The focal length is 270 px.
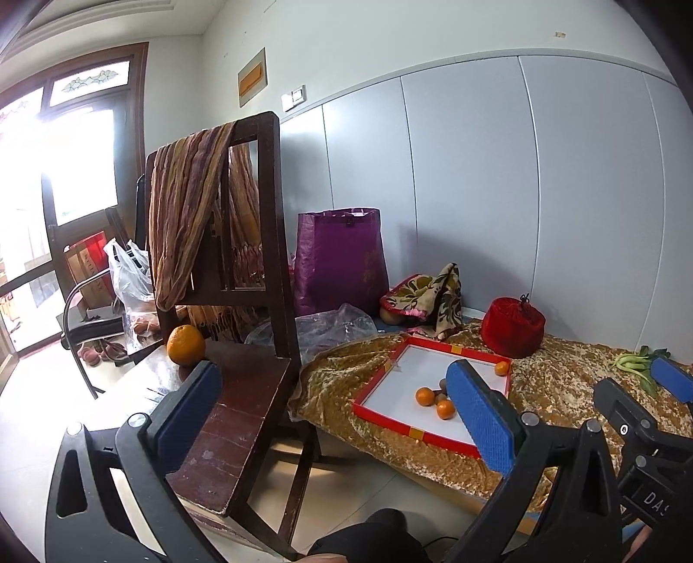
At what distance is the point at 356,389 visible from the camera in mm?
499

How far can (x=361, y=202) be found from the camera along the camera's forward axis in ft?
3.117

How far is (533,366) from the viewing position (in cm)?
46.2

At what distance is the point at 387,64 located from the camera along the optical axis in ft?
2.158

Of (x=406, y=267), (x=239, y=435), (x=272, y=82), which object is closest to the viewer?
(x=239, y=435)

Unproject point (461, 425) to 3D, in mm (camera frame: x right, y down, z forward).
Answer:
(220, 242, 372)

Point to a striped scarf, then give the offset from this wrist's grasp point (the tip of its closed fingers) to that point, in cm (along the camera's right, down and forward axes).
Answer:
[189,216], offset (-30.1, -17.6, 36.0)

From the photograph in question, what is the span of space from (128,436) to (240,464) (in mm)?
296

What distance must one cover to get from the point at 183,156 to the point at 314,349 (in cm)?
52.2

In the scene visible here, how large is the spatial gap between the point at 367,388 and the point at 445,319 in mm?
278

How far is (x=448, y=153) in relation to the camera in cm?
64.7

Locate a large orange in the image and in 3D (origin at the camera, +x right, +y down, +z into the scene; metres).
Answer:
(185, 344), at (-0.295, 0.122, 0.466)

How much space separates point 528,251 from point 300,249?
1.997 feet

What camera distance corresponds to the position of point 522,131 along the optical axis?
461mm

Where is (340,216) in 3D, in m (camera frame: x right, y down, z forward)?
(0.017, -0.154, 0.602)

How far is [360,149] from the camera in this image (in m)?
0.874

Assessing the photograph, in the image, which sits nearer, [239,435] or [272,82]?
[239,435]

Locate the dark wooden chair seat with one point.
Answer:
(242, 416)

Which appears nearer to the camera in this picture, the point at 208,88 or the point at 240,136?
the point at 240,136

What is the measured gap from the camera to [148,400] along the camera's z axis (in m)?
0.377
